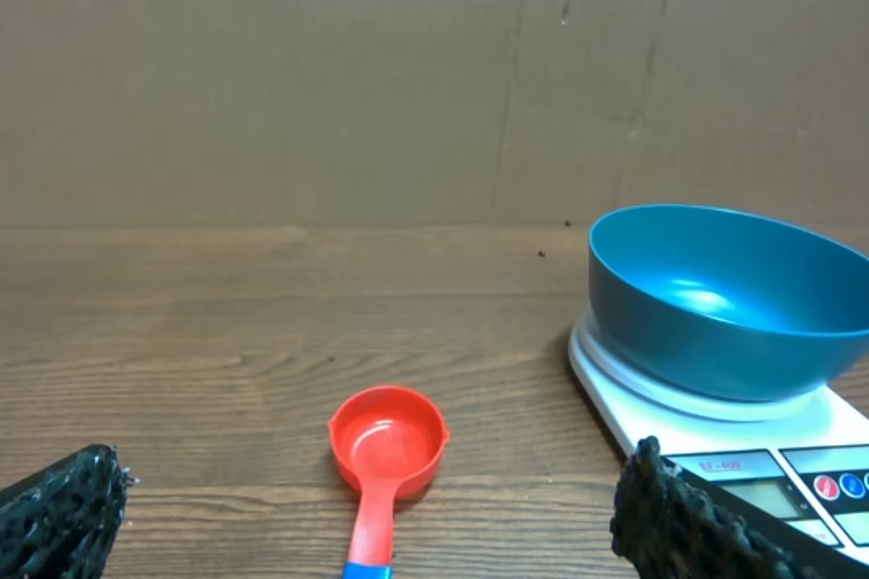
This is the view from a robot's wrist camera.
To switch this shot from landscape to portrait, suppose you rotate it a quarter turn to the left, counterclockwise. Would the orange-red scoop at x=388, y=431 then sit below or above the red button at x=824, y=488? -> below
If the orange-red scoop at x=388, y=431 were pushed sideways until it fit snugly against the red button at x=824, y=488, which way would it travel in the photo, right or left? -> right
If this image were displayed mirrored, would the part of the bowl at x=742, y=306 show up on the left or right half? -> left
